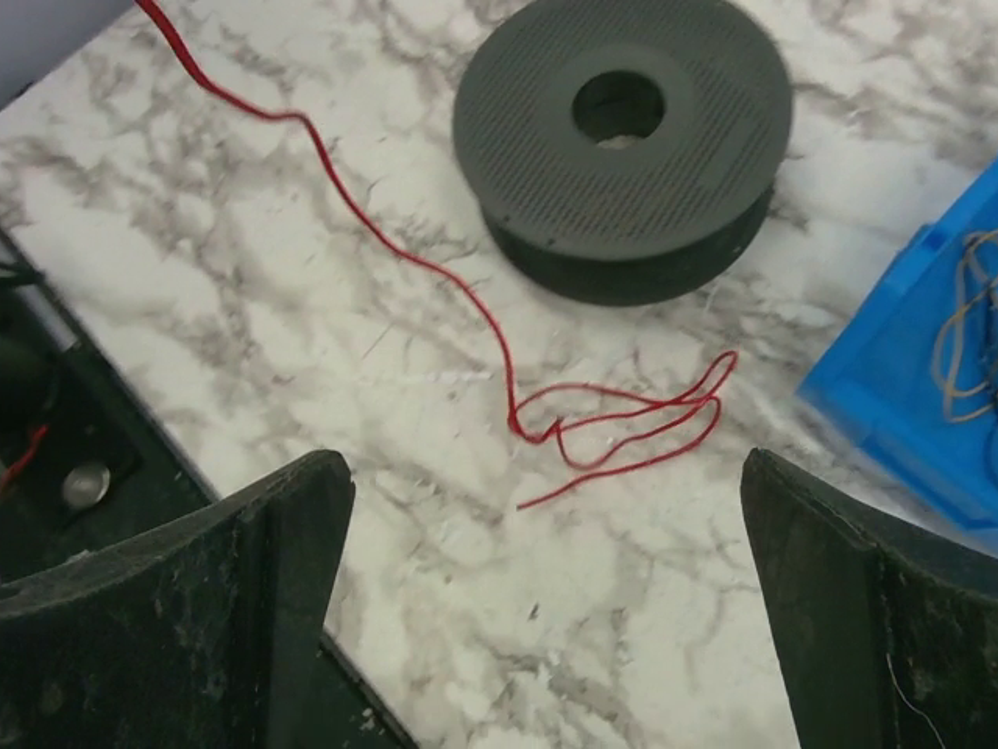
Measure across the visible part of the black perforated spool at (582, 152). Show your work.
Actual span ~ 18.5 cm
Edges: (457, 152), (783, 152)
Span in the image = 783 - 457 = 326 px
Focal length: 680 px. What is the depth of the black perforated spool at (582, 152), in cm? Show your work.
Distance from the camera = focal length * actual span / span in the image = 680 * 18.5 / 326 = 38.6 cm
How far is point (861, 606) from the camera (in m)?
0.088
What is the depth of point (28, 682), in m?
0.061
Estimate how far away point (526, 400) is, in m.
0.415
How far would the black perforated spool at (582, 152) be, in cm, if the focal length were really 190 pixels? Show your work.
Distance from the camera = focal length * actual span / span in the image = 190 * 18.5 / 326 = 10.8 cm
